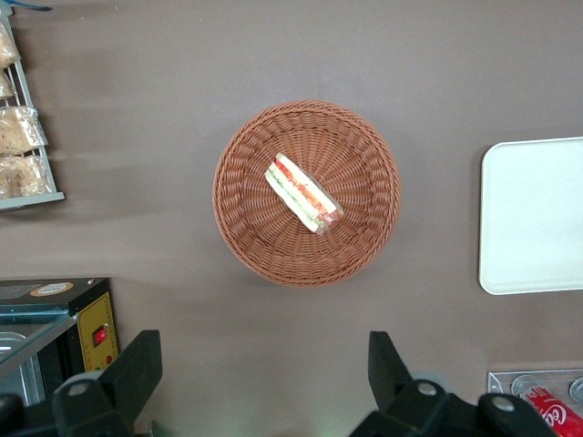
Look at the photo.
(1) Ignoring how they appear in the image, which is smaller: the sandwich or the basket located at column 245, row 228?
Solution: the sandwich
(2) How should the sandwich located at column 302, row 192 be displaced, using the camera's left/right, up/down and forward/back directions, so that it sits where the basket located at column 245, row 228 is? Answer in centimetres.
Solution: left: 9.5 centimetres, down: 5.4 centimetres, forward: 9.0 centimetres
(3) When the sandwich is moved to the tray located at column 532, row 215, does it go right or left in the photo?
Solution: right
